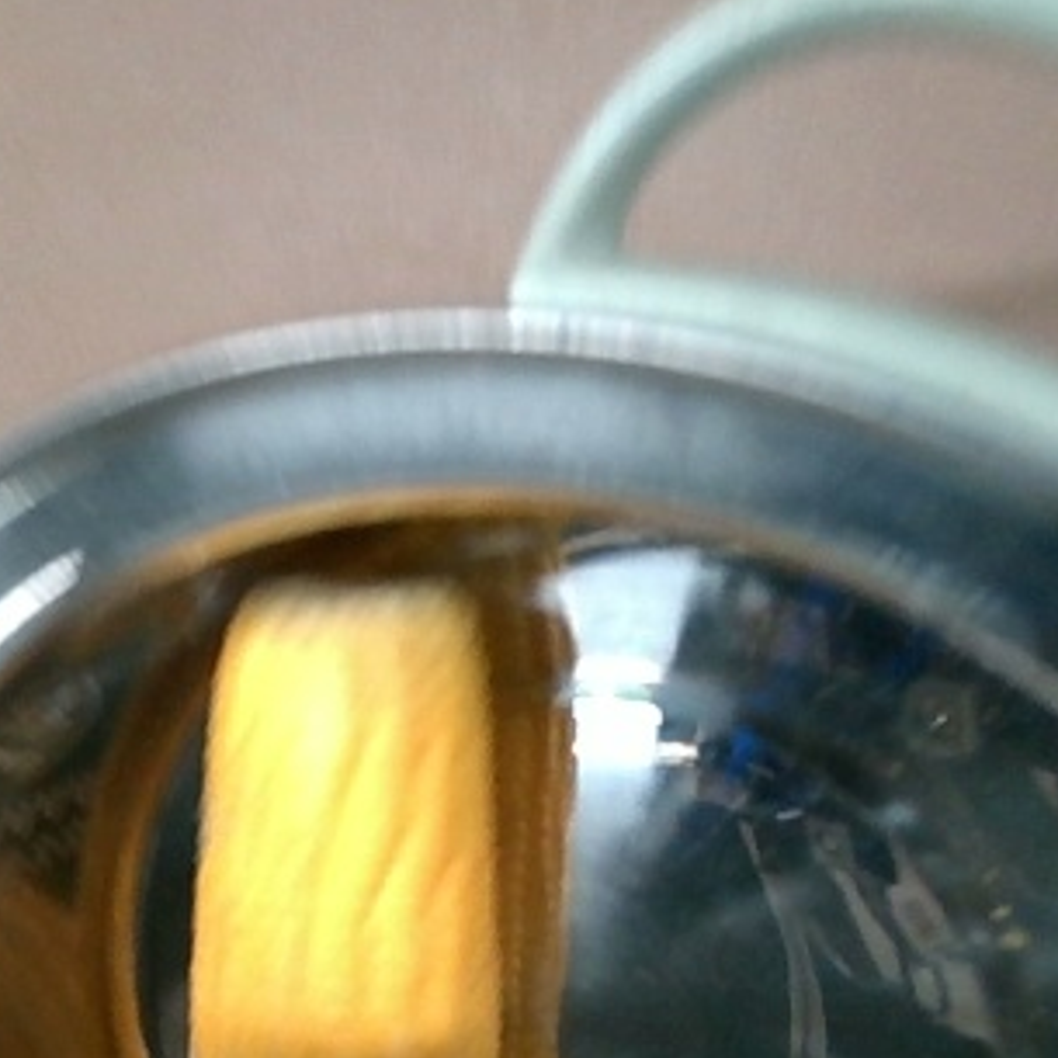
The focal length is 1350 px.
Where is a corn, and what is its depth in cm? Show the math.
Pixel: (348, 858)
Edge pixels: (194, 1045), (499, 1052)
Size in pixels = sqrt((499 - 194)^2 + (1052 - 1045)^2) = 305 px
Physical size: about 4.4 cm
Distance from the camera = focal length * physical size / size in pixels = 1350 * 4.4 / 305 = 19.5 cm
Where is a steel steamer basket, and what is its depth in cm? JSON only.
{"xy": [1011, 823], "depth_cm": 23.5}
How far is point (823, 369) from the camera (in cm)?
13.1
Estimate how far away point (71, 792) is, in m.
0.235
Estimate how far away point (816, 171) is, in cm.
23.3
